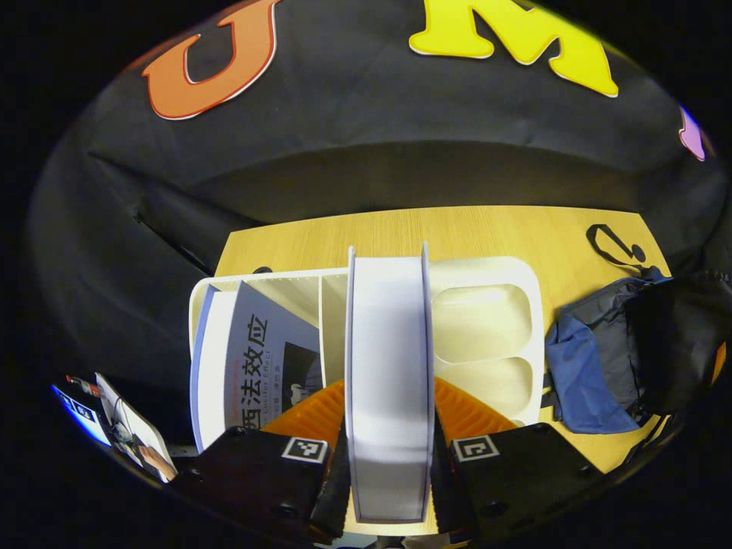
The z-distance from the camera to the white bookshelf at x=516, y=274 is 170 mm.
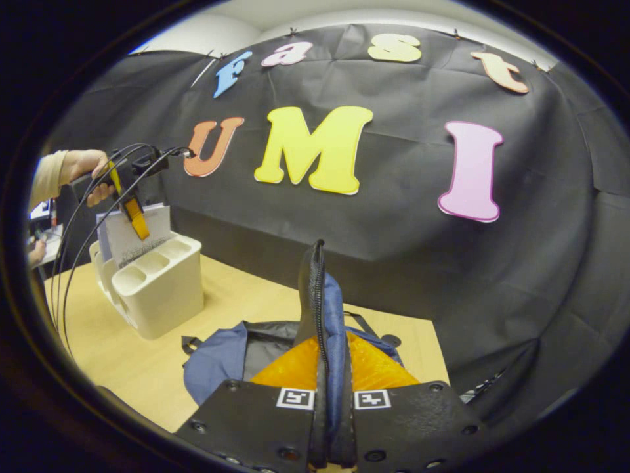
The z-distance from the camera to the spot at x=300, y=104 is 569 mm.
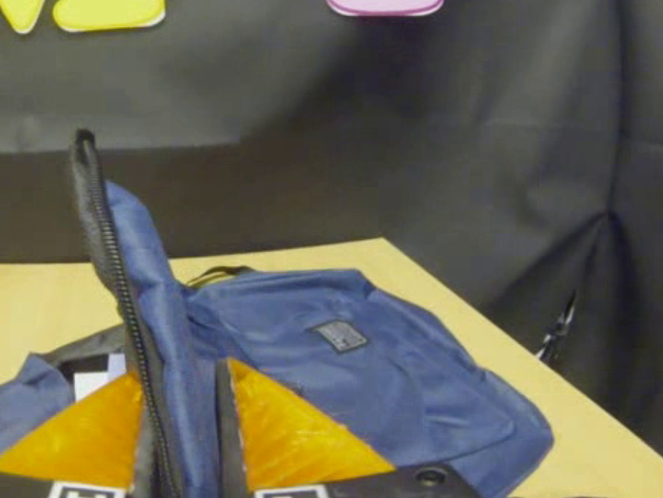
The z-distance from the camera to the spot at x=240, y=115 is 555 mm.
